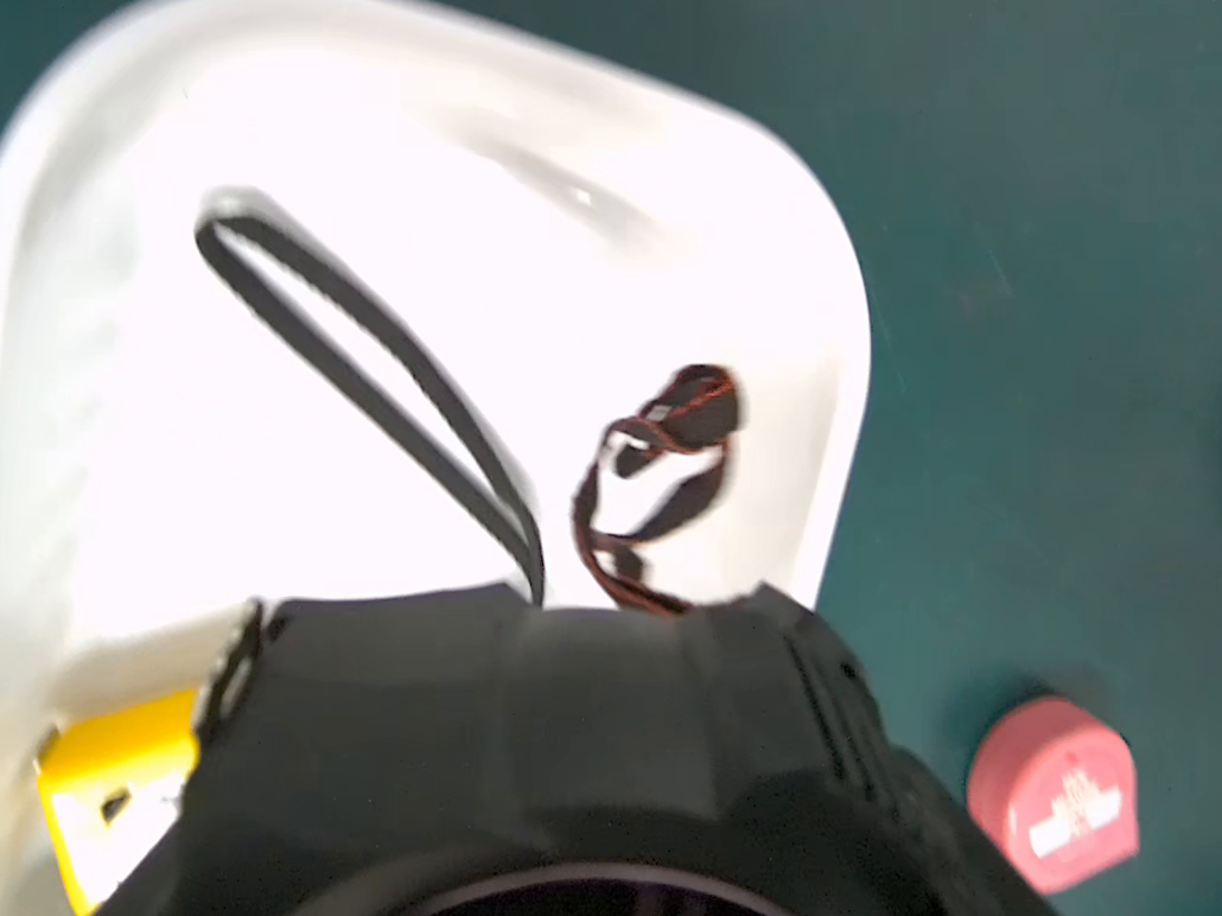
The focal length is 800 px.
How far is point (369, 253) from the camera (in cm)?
19.4
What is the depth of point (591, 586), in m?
0.226
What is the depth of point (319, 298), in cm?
19.2
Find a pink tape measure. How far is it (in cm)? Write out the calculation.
Position in the image: (1051, 776)
Opposite edges: (998, 723), (1121, 862)
Size in pixels = sqrt((1121 - 998)**2 + (862 - 723)**2) = 186 px
Physical size ~ 6.5 cm
Depth = focal length * physical size / size in pixels = 800 * 6.5 / 186 = 28.0 cm
